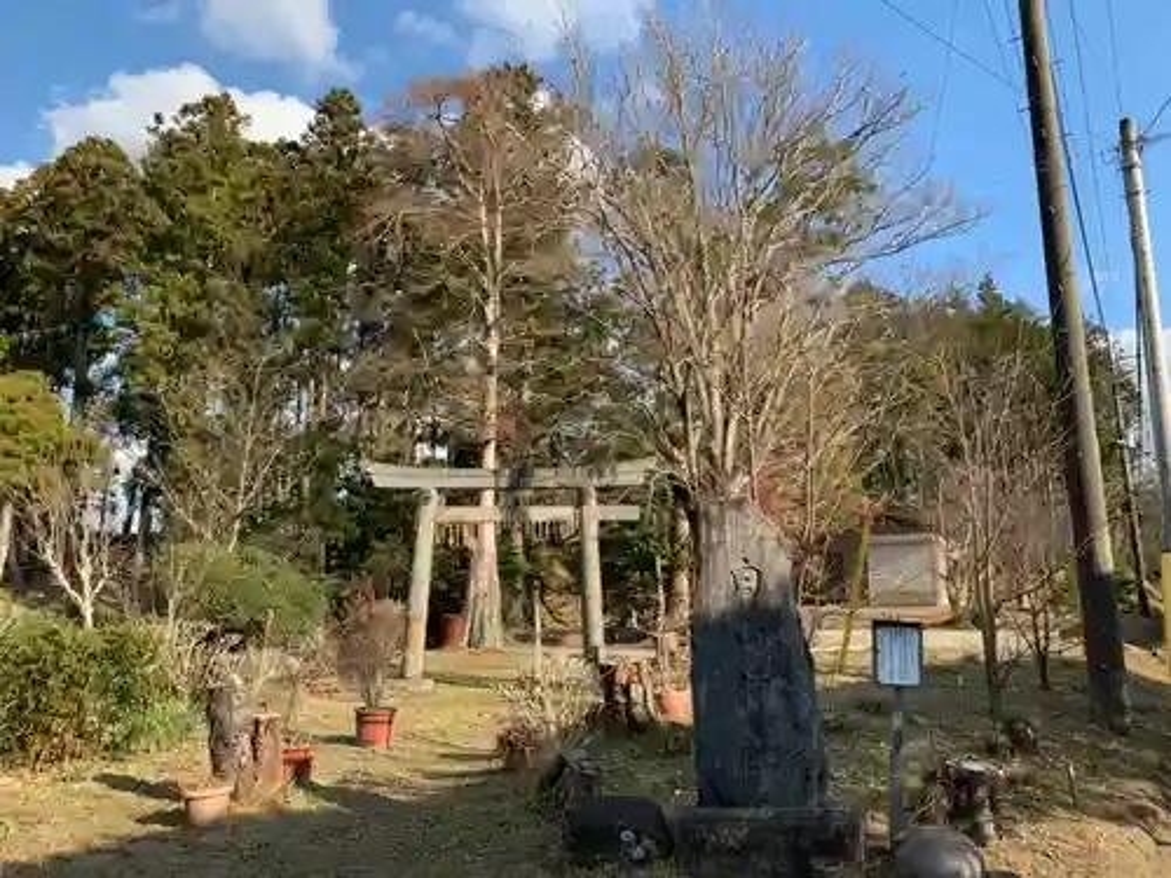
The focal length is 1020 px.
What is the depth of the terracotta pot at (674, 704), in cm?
814.5
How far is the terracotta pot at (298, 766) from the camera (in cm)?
656.6
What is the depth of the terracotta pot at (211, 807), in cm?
565.2
